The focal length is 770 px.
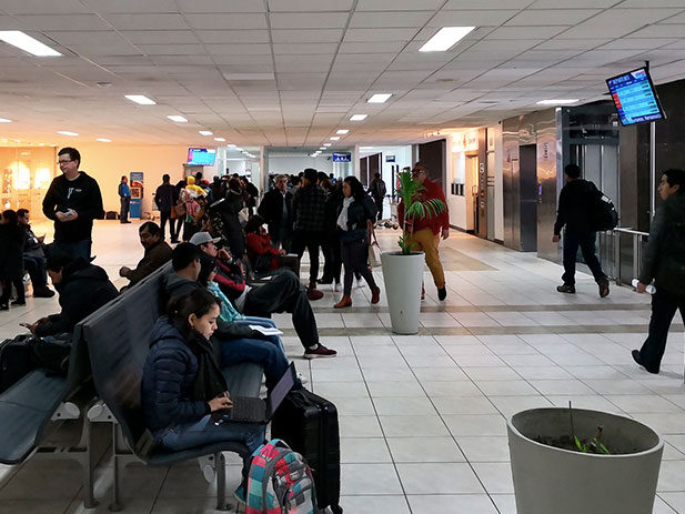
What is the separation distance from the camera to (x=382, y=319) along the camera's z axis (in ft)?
28.5

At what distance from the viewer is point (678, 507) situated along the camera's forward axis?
12.2ft

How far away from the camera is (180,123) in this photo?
58.7 feet

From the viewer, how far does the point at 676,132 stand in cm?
1095

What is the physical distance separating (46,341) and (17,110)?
37.2ft

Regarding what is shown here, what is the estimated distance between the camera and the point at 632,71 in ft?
32.2

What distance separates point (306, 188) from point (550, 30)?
12.9 ft

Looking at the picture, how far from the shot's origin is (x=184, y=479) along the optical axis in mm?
3986

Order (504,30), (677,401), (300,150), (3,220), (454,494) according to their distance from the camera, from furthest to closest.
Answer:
1. (300,150)
2. (3,220)
3. (504,30)
4. (677,401)
5. (454,494)

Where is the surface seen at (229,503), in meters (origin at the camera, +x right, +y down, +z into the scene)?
(-0.54, 1.18, 3.67)

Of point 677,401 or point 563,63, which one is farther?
point 563,63

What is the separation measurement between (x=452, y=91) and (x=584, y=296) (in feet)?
12.5

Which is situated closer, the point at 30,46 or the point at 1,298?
the point at 30,46

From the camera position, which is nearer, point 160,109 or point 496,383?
point 496,383

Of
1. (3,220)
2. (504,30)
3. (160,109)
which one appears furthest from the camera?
(160,109)

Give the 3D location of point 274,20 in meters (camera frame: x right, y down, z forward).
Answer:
(-0.57, -1.97, 6.40)

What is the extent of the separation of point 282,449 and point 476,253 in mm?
13422

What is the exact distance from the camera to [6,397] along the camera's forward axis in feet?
12.6

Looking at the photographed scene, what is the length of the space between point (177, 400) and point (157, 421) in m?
0.14

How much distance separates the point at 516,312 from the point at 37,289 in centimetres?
633

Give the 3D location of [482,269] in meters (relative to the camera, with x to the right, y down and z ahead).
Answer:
(2.40, 0.21, 13.41)

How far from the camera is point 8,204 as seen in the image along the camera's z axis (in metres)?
28.6

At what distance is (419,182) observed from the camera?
8.62 m
